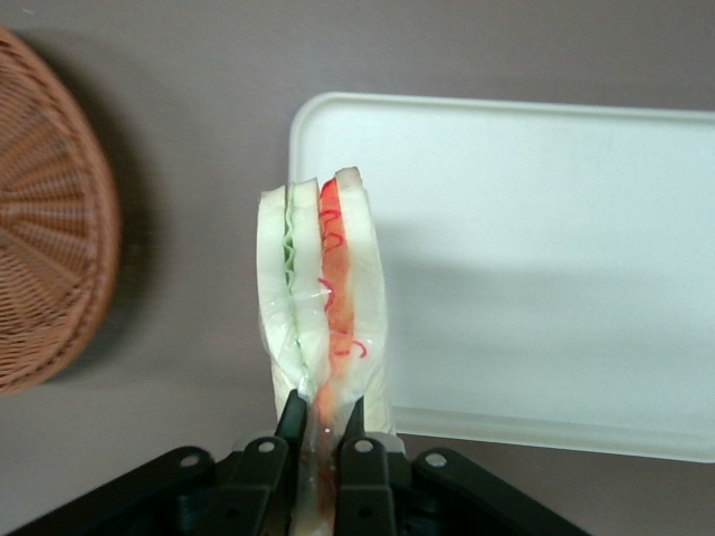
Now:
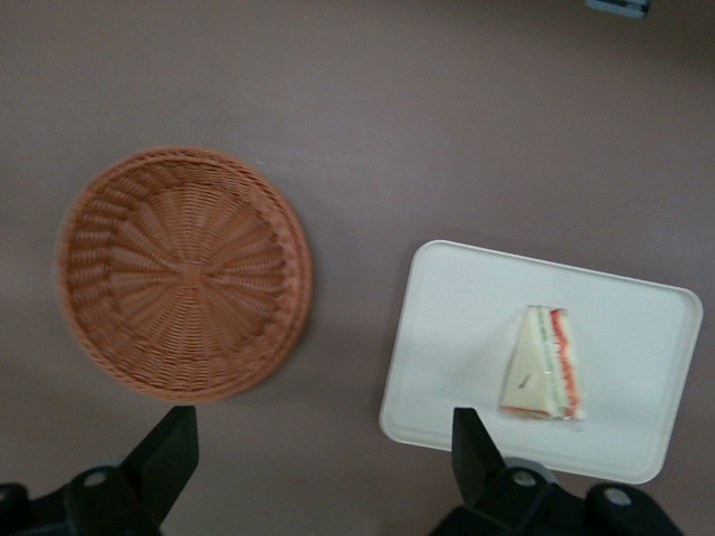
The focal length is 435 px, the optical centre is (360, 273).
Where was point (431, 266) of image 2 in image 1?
[328, 140]
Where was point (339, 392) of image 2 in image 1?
[222, 357]
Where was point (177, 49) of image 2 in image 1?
out of view
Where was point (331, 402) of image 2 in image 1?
[213, 373]
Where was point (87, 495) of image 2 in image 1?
on the gripper
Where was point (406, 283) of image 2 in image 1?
[292, 176]
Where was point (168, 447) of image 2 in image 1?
on the gripper
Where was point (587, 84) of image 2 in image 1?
out of view
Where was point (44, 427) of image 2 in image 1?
out of view
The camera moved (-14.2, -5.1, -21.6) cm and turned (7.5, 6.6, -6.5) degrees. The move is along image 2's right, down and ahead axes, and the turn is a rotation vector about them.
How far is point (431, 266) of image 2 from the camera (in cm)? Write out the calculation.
Match in image 1: (328, 140)
Lens distortion: small
Corrected for the turn = (328, 140) rotated by (-7.5, -6.6, 6.5) degrees = (291, 193)
Shift in x = 291 − 431 = -140 px
Pixels from centre = 291 − 360 = -69 px
Depth = (focal length × move right − pixels from centre × move ahead) ÷ shift = (435 × (-14.2) − (-69) × (-21.6)) ÷ (-140) = (-6177 − 1490.4) ÷ (-140) = -7667.4 ÷ (-140) = 54.8 cm
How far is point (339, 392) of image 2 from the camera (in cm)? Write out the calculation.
Match in image 1: (222, 357)
Lens distortion: small
Corrected for the turn = (222, 357) rotated by (-7.5, -6.6, 6.5) degrees = (146, 403)
Shift in x = 146 − 339 = -193 px
Pixels from centre = 146 − 360 = -214 px
Depth = (focal length × move right − pixels from centre × move ahead) ÷ shift = (435 × (-14.2) − (-214) × (-21.6)) ÷ (-193) = (-6177 − 4622.4) ÷ (-193) = -10799.4 ÷ (-193) = 56.0 cm
